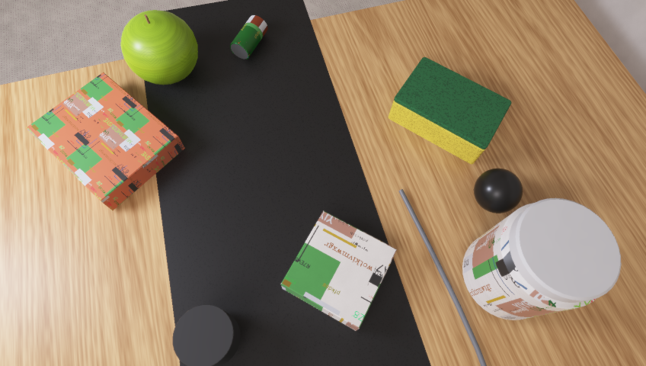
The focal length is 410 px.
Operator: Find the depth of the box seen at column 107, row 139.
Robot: It's roughly 420 millimeters from the lens.
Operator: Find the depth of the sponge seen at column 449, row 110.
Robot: It's roughly 437 millimeters from the lens.
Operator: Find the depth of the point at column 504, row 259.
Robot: It's roughly 318 millimeters from the lens.
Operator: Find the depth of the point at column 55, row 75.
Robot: It's roughly 486 millimeters from the lens.
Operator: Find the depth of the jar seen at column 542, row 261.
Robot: It's roughly 299 millimeters from the lens.
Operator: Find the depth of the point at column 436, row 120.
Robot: It's roughly 431 millimeters from the lens.
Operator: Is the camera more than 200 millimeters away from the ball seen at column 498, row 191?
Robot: yes
